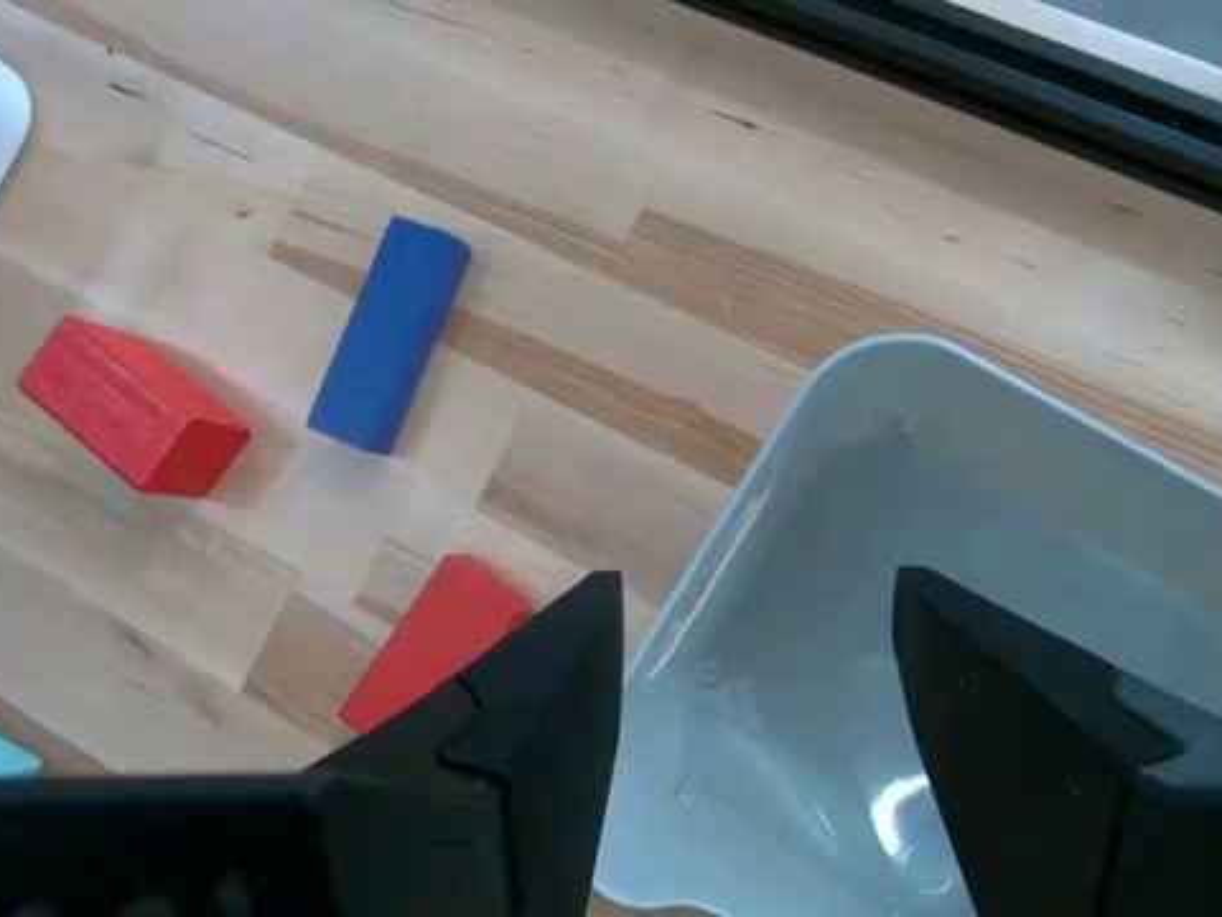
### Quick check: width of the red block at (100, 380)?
Approx. 3.9 centimetres

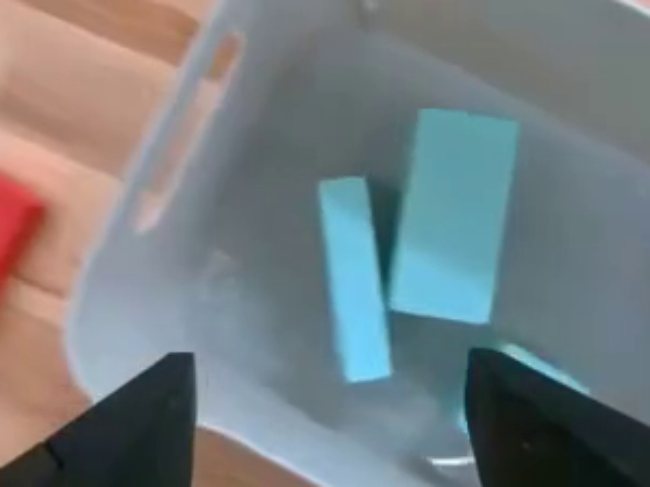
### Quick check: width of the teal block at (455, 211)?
Approx. 3.0 centimetres

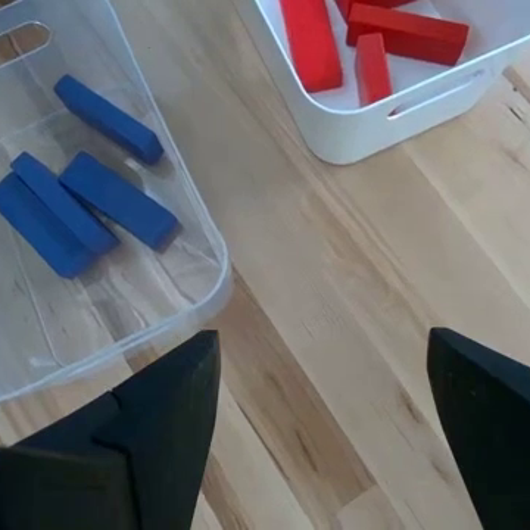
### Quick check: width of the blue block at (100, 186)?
Approx. 2.5 centimetres

